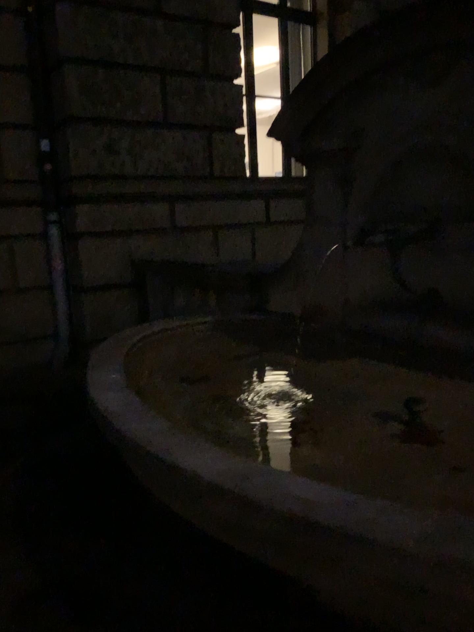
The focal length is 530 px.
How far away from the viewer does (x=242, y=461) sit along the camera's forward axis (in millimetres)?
1402

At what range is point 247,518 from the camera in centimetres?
131

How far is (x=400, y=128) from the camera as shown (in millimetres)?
2436

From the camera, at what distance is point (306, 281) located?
3.08 metres

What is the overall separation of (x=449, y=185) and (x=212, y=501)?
175 centimetres

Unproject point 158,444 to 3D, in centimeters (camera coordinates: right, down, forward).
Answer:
(-23, 39, 153)

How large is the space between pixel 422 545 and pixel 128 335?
2.13 meters

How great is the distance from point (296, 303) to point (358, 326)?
0.49 m

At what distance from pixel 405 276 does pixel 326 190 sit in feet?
2.07

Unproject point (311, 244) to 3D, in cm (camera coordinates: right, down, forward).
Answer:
(43, -37, 299)

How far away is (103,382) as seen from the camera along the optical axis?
2047 mm

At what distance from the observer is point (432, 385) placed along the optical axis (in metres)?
2.55

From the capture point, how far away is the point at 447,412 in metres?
2.54

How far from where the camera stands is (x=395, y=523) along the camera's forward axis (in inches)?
43.1

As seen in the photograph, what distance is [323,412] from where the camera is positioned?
305 cm

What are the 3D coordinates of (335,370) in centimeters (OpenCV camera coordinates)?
(56, 34, 294)

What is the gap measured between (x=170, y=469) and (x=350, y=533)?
1.99 feet
